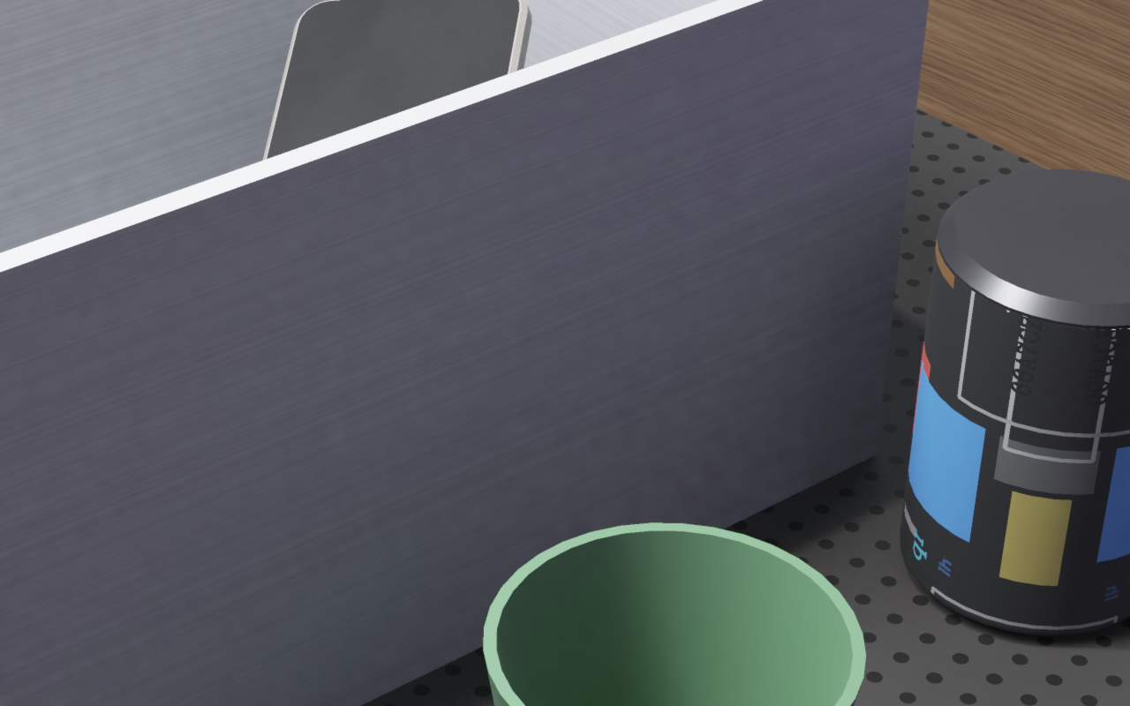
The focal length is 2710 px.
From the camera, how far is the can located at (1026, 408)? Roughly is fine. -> Roughly 27 in.
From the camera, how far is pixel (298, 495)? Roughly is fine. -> Roughly 26 in.
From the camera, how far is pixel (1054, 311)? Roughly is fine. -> Roughly 27 in.
